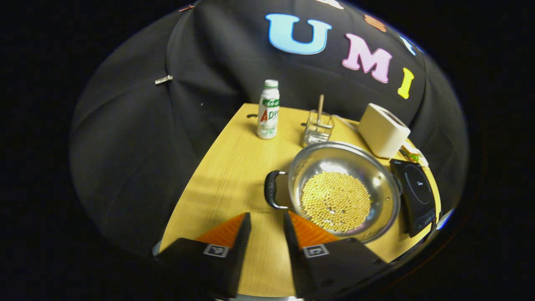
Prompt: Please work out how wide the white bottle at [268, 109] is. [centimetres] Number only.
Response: 5.5

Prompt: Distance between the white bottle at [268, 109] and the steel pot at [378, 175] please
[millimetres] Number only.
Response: 363

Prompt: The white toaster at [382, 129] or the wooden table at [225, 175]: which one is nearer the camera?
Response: wooden table

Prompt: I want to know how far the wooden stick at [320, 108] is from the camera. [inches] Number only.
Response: 16.1

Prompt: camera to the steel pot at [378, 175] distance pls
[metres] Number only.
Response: 0.268

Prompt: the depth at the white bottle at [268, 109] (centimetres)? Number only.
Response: 34.8

